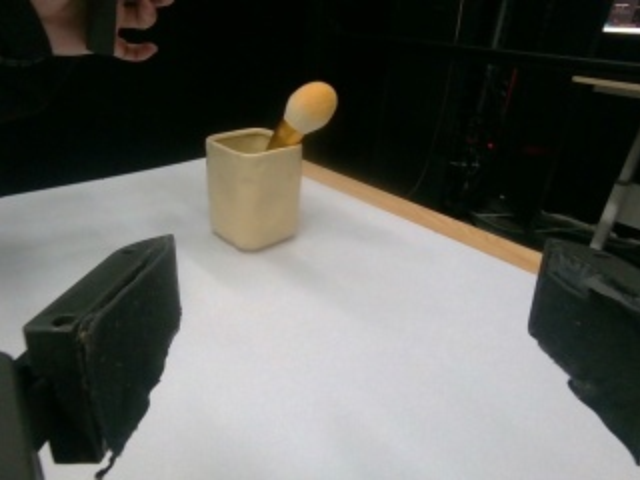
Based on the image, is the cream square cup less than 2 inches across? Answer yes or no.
no
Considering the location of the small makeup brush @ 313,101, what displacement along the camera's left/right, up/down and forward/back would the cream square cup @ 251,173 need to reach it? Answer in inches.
right: 2.3 inches; up: 2.7 inches; back: 0.0 inches
